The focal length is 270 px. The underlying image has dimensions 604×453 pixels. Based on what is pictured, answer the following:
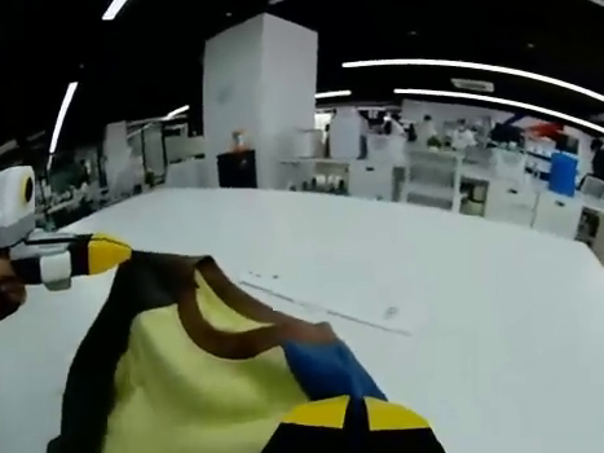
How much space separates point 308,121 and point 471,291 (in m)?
3.267

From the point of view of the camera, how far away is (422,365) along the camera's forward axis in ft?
0.787

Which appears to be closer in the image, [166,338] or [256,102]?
[166,338]

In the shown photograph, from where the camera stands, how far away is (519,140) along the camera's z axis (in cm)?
398.3

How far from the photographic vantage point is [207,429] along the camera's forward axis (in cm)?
13.7

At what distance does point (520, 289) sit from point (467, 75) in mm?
6146

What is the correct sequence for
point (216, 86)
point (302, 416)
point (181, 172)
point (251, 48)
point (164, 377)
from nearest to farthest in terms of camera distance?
point (302, 416) < point (164, 377) < point (181, 172) < point (251, 48) < point (216, 86)

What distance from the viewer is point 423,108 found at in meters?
5.445

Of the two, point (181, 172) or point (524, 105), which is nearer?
point (181, 172)

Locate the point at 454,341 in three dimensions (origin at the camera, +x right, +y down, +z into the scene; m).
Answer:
(0.177, 0.132, 0.265)

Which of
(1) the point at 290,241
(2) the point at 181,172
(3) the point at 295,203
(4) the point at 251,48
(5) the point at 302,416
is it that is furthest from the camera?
(4) the point at 251,48

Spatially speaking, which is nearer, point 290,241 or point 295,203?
point 290,241

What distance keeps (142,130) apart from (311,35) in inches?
148.48

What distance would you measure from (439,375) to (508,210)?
1.989 m

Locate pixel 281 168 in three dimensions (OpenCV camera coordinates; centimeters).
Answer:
(-24.0, -64.1, 301.1)

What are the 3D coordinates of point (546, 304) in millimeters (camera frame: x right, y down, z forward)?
(377, 108, 289)

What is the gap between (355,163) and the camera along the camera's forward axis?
229.1cm

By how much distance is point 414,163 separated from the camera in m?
2.000

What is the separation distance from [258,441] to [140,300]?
0.516 feet

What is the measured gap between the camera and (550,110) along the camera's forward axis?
3.728 m

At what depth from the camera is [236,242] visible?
62.3cm

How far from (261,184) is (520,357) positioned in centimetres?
283.9

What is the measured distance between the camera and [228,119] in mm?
2920
